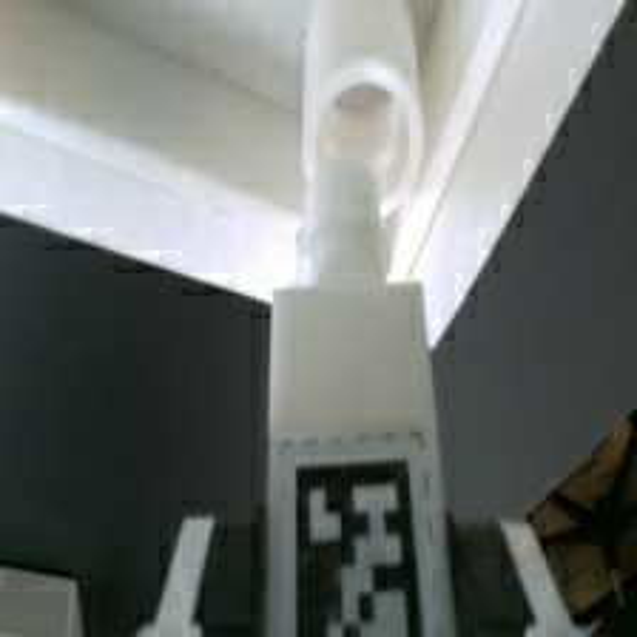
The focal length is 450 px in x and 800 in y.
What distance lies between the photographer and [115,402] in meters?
0.234

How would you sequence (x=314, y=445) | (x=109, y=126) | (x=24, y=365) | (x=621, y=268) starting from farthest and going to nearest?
(x=24, y=365) > (x=621, y=268) > (x=109, y=126) > (x=314, y=445)

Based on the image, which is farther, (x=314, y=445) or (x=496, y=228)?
(x=496, y=228)

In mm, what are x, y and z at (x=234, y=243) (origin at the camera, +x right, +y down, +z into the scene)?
(-27, -12, 138)

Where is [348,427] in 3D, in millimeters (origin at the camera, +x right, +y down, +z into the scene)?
(4, 11, 75)

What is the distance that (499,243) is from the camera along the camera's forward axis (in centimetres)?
18.3

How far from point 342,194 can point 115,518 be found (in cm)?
26.7

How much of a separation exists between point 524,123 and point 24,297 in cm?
20.0

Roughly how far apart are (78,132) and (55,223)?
0.022m

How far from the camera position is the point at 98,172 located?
126mm

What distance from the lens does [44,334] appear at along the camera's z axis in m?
0.207

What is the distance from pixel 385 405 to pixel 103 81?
0.101m

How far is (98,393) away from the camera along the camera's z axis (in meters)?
0.230

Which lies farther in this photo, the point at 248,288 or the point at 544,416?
the point at 544,416

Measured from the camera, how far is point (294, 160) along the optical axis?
14.1cm

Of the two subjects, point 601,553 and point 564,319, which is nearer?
point 564,319

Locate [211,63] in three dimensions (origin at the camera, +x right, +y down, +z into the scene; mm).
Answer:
(-35, -45, 143)

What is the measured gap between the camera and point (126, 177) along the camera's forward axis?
0.416 ft

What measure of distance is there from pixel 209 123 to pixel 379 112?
0.174 ft

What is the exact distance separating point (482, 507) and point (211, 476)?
17.4cm

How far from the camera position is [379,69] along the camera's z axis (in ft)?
0.372

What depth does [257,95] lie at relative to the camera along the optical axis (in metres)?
0.148

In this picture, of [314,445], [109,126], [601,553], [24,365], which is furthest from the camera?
[601,553]
